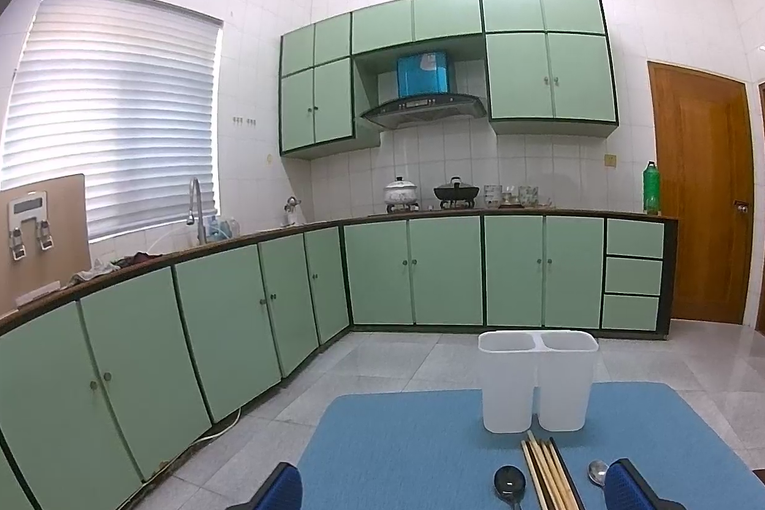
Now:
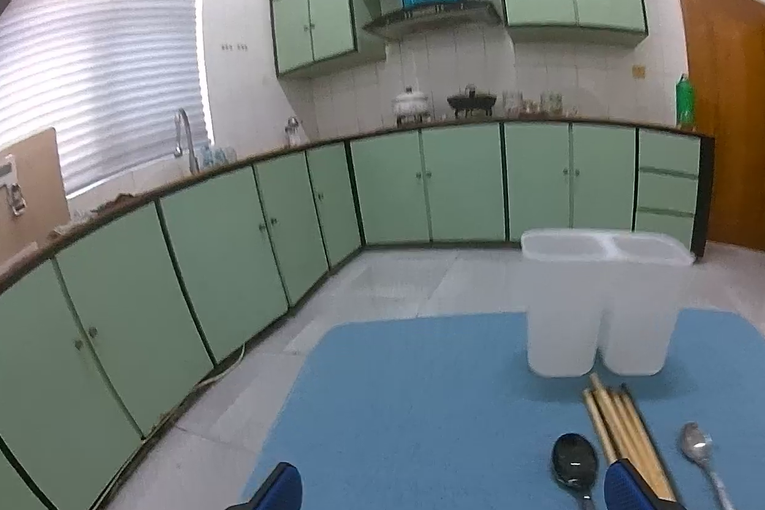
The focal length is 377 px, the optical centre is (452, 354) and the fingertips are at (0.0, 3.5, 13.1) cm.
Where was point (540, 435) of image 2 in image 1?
[489, 469]
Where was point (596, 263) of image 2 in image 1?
[527, 354]
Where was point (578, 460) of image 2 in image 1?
[512, 481]
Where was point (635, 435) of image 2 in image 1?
[555, 469]
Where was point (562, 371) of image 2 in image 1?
[507, 429]
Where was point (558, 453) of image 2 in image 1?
[498, 477]
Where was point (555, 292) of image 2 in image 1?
[499, 375]
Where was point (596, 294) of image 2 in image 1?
[528, 376]
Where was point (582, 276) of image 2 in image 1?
[518, 363]
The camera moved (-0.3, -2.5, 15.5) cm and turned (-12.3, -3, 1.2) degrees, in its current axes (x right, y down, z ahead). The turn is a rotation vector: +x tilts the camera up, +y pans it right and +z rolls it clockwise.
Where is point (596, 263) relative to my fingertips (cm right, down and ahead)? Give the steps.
In image 1: (527, 354)
Lens distortion: too large to triangulate
Depth by eye ≈ 27.5 cm
Right of the camera ≈ 11.3 cm
Down from the camera ≈ -7.2 cm
Offset = (right, down, depth) − fingertips = (11.3, -7.2, 27.5) − (0.0, 3.5, 13.1) = (11.3, -10.7, 14.4) cm
Between the fingers? no
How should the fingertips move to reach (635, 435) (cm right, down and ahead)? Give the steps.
In image 1: (555, 469)
Lens distortion: too large to triangulate
Depth by eye ≈ 27.3 cm
Right of the camera ≈ 14.8 cm
Down from the camera ≈ 6.5 cm
Offset = (right, down, depth) − fingertips = (14.8, 6.5, 27.3) − (0.0, 3.5, 13.1) = (14.8, 3.0, 14.2) cm
Between the fingers? no
